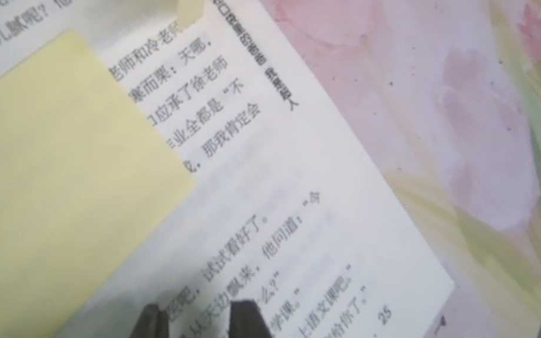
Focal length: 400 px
How much farther the spot at pixel (299, 105) is than the spot at pixel (192, 132) from the camera: 21 millimeters.
Comparing the spot at pixel (412, 182) with the spot at pixel (303, 303), the nearer to the camera is the spot at pixel (303, 303).
Relative to the camera, the spot at pixel (329, 116) sits at a depth of 143 millimeters.
The camera is separated from the spot at pixel (139, 66) by 108 millimeters.
